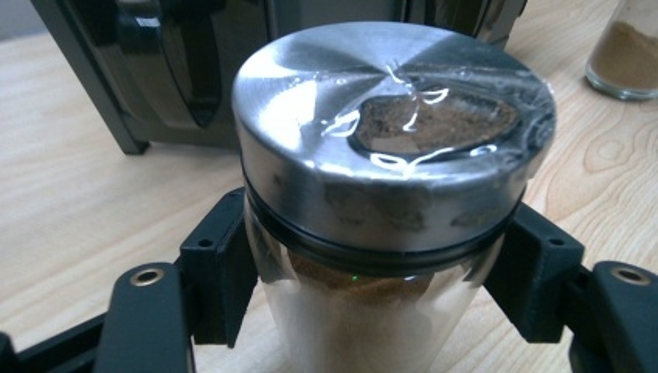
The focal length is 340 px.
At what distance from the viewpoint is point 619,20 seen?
19.5 cm

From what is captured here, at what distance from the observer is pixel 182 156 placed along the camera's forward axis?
175mm

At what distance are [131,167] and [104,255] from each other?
54 millimetres

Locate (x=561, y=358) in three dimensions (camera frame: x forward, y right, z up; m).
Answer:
(0.102, 0.072, -0.053)

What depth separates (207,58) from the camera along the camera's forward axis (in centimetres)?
12.2

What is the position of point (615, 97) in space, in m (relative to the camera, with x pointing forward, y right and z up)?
(0.218, 0.188, 0.058)

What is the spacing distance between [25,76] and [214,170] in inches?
7.42

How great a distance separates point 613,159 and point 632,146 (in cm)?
2.1

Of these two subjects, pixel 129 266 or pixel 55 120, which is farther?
pixel 55 120

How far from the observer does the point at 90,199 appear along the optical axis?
0.497ft

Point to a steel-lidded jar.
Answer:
(388, 179)

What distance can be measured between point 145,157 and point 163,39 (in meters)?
0.09

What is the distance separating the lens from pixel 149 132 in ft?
0.54

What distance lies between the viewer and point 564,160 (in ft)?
0.57

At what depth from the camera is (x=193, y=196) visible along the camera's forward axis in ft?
0.50

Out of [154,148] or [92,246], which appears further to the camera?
[154,148]

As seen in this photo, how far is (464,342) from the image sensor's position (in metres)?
0.11

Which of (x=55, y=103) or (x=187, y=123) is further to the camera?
(x=55, y=103)
